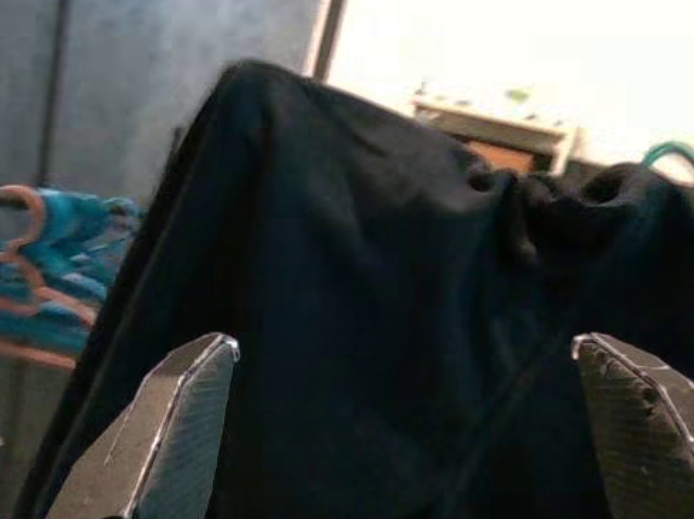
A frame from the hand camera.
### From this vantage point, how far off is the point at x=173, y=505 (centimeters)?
7.6 cm

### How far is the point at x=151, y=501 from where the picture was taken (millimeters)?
69 mm

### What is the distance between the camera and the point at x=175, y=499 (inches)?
3.0 in

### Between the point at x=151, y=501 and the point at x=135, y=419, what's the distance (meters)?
0.013 m

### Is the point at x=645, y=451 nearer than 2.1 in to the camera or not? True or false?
False

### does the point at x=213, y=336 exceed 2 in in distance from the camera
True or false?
True

